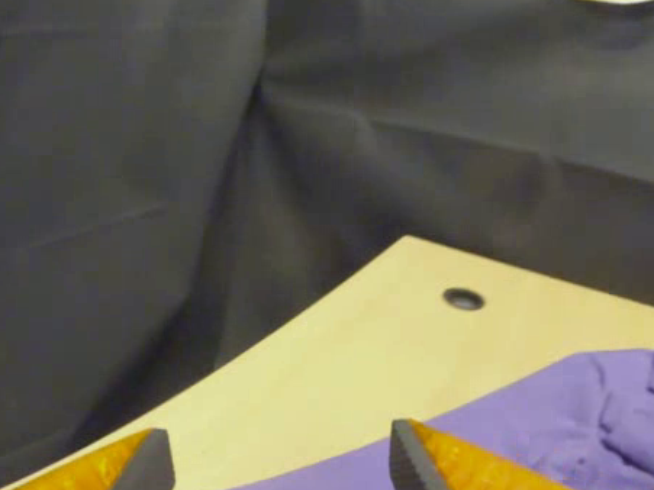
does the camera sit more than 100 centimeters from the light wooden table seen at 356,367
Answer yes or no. No
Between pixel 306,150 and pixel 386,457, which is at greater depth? Pixel 306,150
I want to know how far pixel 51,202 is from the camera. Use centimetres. 68.3 centimeters
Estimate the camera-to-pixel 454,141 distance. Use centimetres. 75.6 centimeters
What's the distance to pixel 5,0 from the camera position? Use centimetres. 49.4 centimeters
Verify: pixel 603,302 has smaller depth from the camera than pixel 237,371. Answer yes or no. No
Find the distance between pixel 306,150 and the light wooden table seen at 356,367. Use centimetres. 63.8 centimeters
